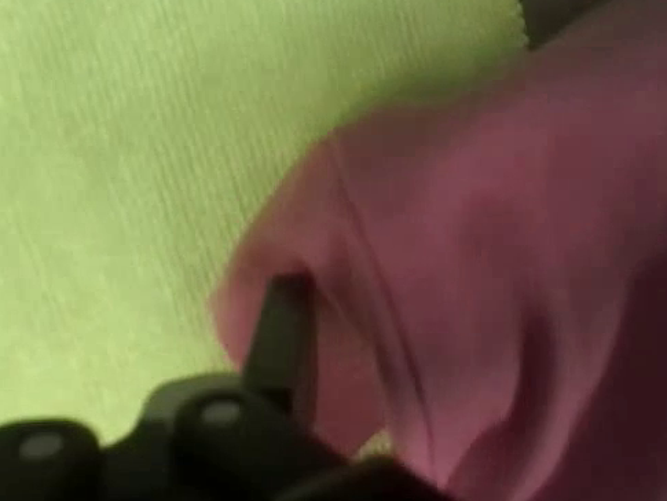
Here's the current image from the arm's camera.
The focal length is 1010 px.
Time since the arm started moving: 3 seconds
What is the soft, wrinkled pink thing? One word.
Cloth
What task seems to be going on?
Handling or folding fabric
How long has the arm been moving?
The arm has been moving for 3 seconds.
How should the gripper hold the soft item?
Pinch an edge gently
Figure out whether the spot at pixel (128, 125) or the crumpled pink cloth at (655, 223) is nearer the camera.
crumpled pink cloth at (655, 223)
